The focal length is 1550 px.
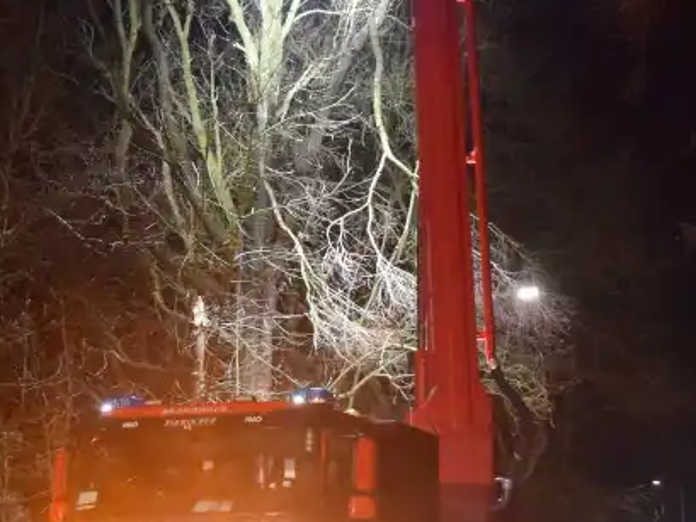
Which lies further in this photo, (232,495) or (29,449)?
(29,449)

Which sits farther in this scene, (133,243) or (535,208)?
(535,208)

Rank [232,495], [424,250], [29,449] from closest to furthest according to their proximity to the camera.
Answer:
[232,495] → [424,250] → [29,449]

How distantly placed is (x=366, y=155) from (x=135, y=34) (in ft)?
11.9

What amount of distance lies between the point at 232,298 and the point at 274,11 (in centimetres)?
393

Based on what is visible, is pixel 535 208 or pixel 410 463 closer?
pixel 410 463

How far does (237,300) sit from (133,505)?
31.7ft

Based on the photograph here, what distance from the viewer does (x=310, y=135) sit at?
68.6ft

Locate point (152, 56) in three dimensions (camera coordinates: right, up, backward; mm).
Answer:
(-2728, 2848, -21472)

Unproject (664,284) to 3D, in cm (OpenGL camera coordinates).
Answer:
(597, -44, -2920)

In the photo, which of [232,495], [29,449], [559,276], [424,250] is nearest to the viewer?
[232,495]

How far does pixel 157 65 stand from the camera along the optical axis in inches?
832

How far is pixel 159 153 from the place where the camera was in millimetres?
20993

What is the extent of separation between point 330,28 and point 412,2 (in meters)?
8.19

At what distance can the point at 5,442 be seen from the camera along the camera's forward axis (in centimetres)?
1766

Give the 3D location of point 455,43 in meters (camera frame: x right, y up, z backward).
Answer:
(0.89, 1.82, -12.82)

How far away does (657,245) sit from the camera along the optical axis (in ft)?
86.3

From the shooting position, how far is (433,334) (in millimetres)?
12272

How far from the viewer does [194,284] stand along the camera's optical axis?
2030 cm

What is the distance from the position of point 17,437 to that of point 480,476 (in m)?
7.68

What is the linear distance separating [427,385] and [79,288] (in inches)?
334

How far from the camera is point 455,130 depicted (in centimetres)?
1264

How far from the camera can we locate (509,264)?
21147 mm
